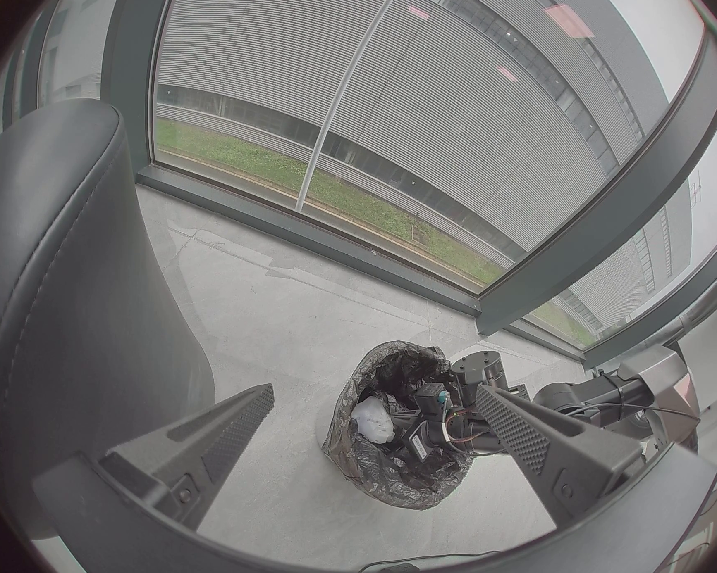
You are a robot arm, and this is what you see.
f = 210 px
Question: hey which is further back, the point at [347, 412] or the point at [476, 95]
Answer: The point at [476, 95].

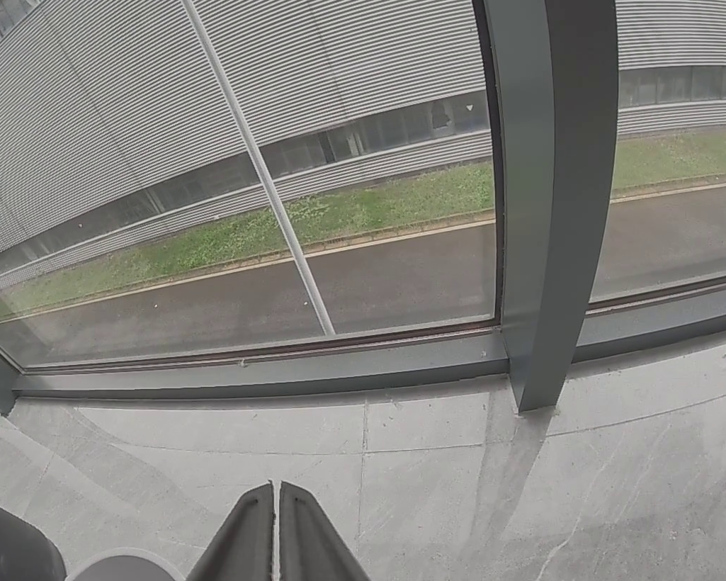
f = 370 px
Question: hey which is further back, the point at [258, 305] or the point at [562, 146]
Answer: The point at [258, 305].

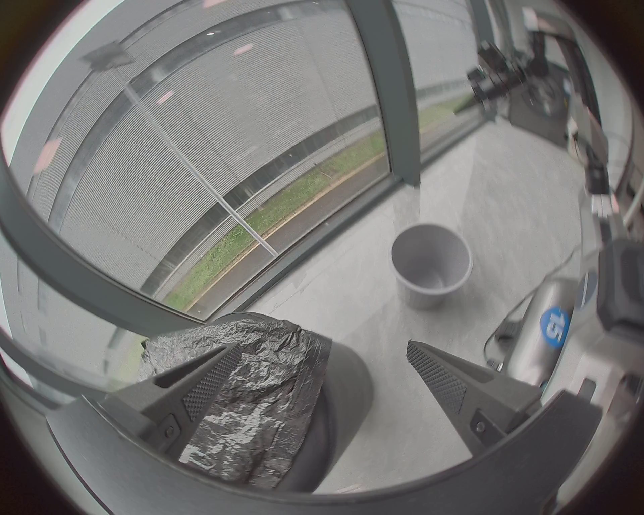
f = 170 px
Question: hey which is further back, the point at [463, 139] or the point at [292, 182]
Answer: The point at [463, 139].

